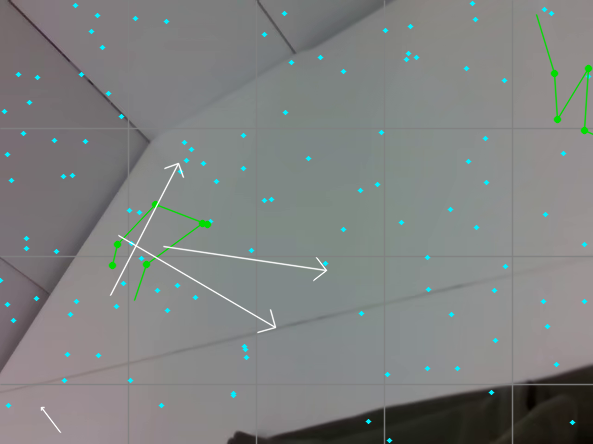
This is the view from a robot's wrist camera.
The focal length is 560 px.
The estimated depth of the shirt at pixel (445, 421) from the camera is 31 cm.
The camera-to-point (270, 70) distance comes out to 97 cm.
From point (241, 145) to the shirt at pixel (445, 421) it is 59 cm.
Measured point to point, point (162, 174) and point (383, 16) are 45 cm apart.
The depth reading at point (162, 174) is 98 cm.
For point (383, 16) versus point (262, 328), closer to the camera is point (262, 328).
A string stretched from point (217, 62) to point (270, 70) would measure 10 cm.
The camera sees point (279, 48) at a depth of 94 cm.
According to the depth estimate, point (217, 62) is 99 cm from the camera.
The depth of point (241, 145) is 83 cm.
